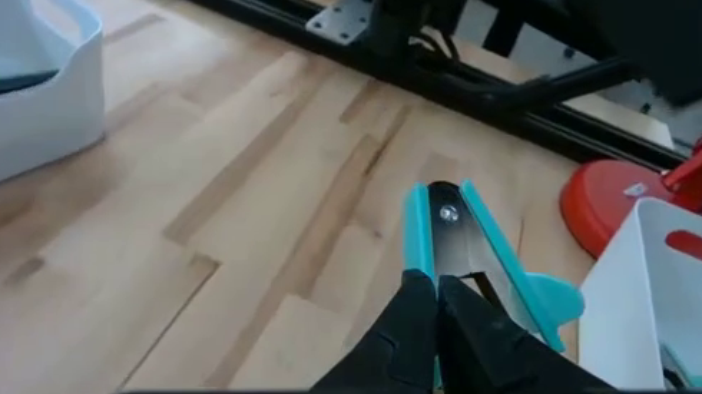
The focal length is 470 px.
Question: Could you estimate how far the surface at (46, 149) is from the camera?
Answer: 30.4 cm.

Question: Could you estimate how far the teal stapler remover at pixel (467, 258) is from the camera?
Answer: 12.6 cm.

Question: Could you estimate how far the surface at (635, 277) is from the camera?
Answer: 24.6 cm.

Question: Could you estimate how far the surface at (383, 106) is from the camera?
Answer: 44.7 cm.

Question: Could you estimate how far the surface at (585, 363) is from the camera?
Answer: 26.4 cm.

Question: Could you estimate how far the surface at (228, 252) is from the camera?
Answer: 29.2 cm.

